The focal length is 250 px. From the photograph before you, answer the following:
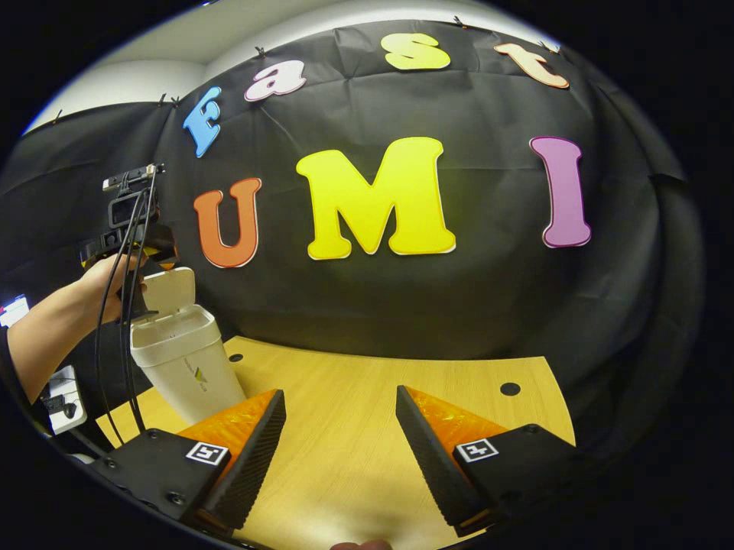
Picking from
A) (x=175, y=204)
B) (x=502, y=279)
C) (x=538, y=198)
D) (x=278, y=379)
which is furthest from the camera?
(x=175, y=204)

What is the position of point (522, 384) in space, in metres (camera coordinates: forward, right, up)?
(0.481, 0.414, -0.313)

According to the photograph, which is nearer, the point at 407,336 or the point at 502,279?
the point at 502,279

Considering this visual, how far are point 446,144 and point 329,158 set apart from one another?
28.1 cm

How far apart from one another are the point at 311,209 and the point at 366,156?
0.202 m

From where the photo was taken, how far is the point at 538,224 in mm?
435

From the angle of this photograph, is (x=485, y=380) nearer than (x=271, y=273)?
Yes

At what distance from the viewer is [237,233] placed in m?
0.653

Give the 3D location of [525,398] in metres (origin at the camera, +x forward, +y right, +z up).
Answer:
(0.430, 0.398, -0.331)

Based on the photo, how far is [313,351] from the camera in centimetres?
75.6

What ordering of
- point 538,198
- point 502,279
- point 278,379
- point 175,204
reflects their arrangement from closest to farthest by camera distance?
point 538,198 → point 502,279 → point 278,379 → point 175,204

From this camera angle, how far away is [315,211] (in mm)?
579

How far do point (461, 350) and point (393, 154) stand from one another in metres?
0.589

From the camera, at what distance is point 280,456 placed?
0.338 metres

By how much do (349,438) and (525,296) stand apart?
0.541 meters

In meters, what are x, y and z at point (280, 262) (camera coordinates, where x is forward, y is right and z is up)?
(0.648, -0.239, 0.041)

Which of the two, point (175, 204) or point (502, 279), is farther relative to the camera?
point (175, 204)

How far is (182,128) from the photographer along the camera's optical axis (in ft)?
2.041

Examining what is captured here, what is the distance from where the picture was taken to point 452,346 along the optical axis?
0.618 m

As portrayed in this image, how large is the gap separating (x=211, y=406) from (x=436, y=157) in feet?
2.615

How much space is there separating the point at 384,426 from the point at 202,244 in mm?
830

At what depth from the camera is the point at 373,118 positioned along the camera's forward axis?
48.9cm

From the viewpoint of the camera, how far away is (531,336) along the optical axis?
54.4 centimetres
